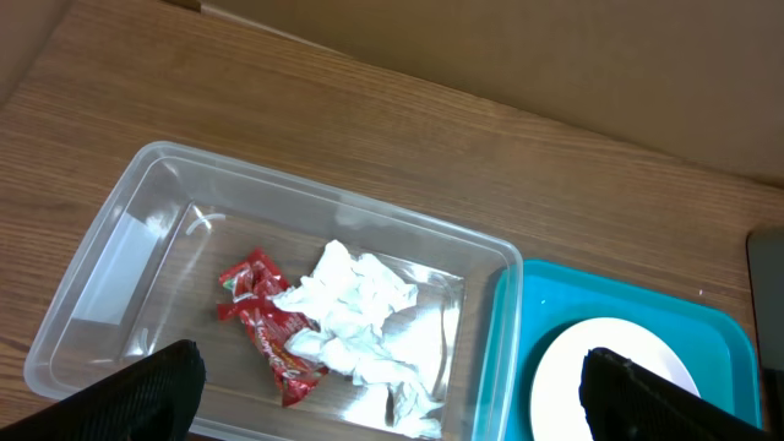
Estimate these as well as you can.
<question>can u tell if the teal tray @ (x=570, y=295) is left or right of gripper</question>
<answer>right</answer>
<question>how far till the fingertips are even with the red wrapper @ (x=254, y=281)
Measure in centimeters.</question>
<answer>22.3 cm</answer>
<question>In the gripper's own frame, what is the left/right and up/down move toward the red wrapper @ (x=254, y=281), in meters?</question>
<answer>0.123 m left and 0.131 m down</answer>
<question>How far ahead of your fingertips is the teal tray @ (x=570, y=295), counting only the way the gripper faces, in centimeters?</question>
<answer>28.4 cm</answer>
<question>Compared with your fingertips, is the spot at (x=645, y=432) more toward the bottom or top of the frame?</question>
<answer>bottom</answer>
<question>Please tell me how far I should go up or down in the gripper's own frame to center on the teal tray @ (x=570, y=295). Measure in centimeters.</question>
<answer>19.1 cm down</answer>
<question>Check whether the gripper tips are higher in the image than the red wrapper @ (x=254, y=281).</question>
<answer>no</answer>
